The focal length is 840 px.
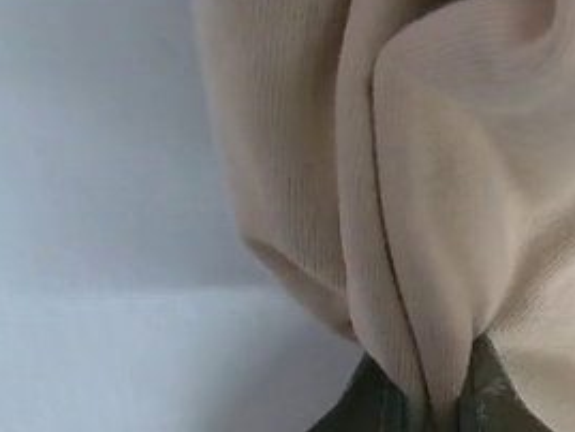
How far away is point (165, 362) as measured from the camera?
0.567 ft

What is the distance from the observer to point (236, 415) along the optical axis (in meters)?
0.178

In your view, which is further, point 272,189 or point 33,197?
point 33,197

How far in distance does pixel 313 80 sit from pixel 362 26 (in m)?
0.011

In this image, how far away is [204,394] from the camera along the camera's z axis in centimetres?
17.6

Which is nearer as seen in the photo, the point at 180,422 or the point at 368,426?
the point at 368,426

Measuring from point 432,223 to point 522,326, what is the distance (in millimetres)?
38

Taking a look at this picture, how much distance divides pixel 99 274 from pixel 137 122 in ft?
0.104

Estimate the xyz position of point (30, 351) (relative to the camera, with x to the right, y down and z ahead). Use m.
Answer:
(-0.049, 0.027, 0.173)

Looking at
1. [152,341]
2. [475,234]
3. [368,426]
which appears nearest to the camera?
[368,426]

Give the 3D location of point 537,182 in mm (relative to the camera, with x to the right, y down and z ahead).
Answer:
(38, -5, 123)

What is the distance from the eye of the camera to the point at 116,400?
0.582 ft

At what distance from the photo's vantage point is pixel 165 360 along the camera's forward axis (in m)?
0.172

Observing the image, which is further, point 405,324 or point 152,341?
point 152,341

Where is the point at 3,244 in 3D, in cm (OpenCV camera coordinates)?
(-5.1, 0.6, 16.3)

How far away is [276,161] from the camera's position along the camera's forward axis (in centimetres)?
12.3

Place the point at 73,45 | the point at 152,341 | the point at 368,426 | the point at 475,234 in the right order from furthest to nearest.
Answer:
the point at 152,341
the point at 73,45
the point at 475,234
the point at 368,426

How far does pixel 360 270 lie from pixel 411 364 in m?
0.015

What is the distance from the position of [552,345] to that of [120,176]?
0.082m

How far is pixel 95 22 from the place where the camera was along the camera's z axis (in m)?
0.143

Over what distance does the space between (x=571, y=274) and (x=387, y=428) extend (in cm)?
5.5

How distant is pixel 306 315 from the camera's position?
0.165m

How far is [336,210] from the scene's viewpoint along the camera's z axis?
0.125 meters
